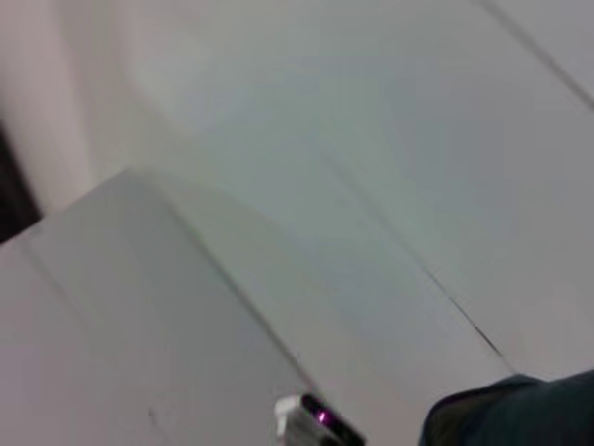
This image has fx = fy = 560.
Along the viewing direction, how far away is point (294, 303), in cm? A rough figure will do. 122 cm
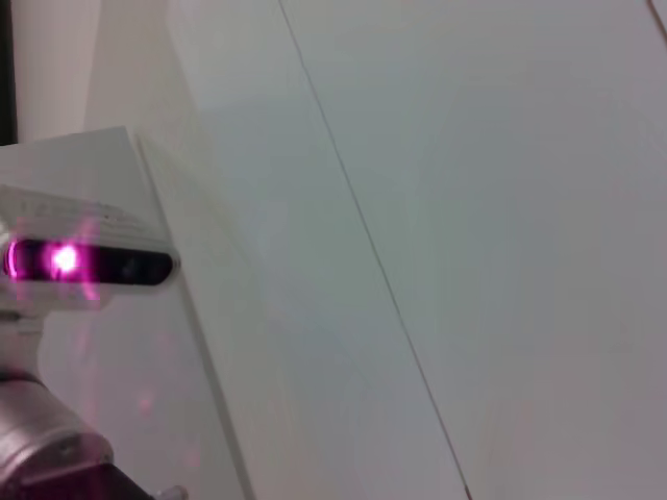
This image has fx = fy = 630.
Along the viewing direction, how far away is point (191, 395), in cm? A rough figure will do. 129 cm
